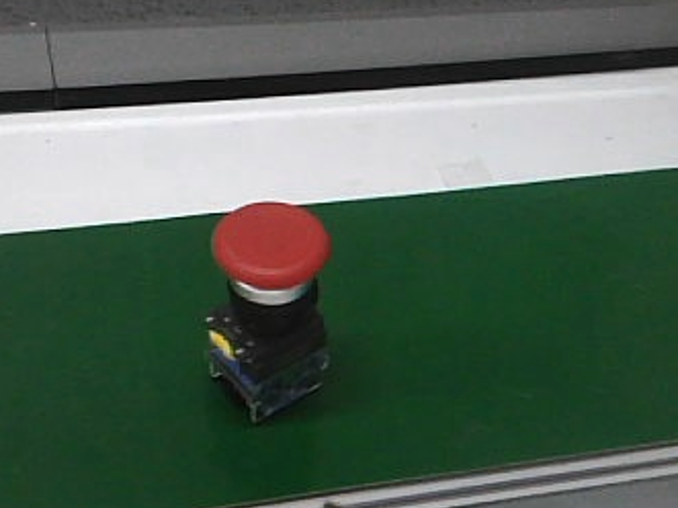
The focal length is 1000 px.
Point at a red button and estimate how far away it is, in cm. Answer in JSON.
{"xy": [269, 244], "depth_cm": 32.5}
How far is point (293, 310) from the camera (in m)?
0.337
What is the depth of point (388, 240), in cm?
43.3
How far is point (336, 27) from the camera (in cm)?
58.7
